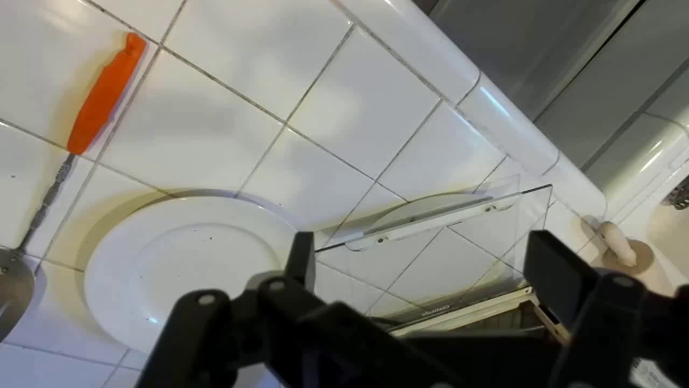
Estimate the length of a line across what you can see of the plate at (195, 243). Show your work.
True size ~ 18.6 cm
Edge pixels: (92, 313), (261, 207)
Size in pixels = sqrt((261 - 92)**2 + (313 - 207)**2) = 199 px
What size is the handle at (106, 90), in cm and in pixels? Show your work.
True size ~ 10.4 cm
Edge pixels: (73, 153), (136, 34)
Size in pixels = sqrt((136 - 73)**2 + (153 - 34)**2) = 135 px
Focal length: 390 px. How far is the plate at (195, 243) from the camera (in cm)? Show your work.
Distance = focal length * true size / size in pixels = 390 * 18.6 / 199 = 36.5 cm
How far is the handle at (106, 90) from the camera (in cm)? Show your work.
Distance = focal length * true size / size in pixels = 390 * 10.4 / 135 = 30.0 cm
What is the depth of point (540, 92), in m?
0.697
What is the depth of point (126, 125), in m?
0.316
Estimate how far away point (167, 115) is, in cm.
31.9
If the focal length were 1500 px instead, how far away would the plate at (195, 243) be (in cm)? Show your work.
Distance = focal length * true size / size in pixels = 1500 * 18.6 / 199 = 140.2 cm
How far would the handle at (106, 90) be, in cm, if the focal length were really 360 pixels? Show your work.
Distance = focal length * true size / size in pixels = 360 * 10.4 / 135 = 27.7 cm
